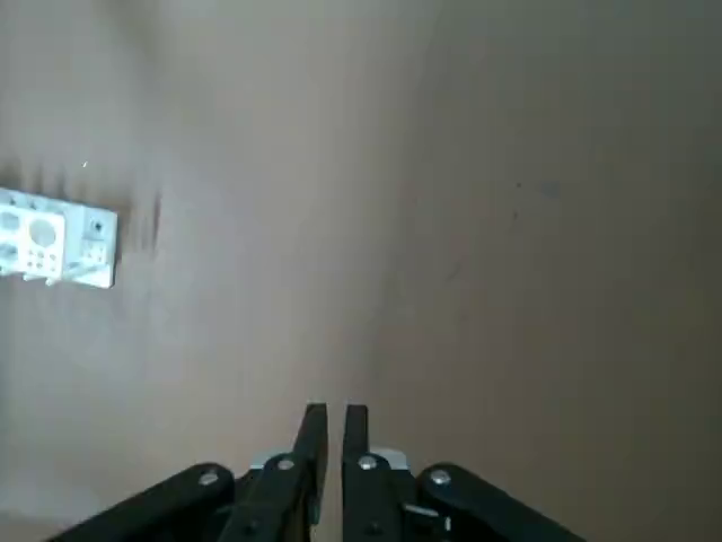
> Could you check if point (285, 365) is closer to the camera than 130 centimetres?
Yes
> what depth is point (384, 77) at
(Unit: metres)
0.502 metres
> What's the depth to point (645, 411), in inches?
21.6 inches
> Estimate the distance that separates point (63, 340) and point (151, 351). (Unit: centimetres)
12.6 centimetres
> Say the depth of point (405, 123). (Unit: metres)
0.510 metres
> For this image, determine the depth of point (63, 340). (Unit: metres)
0.595 metres
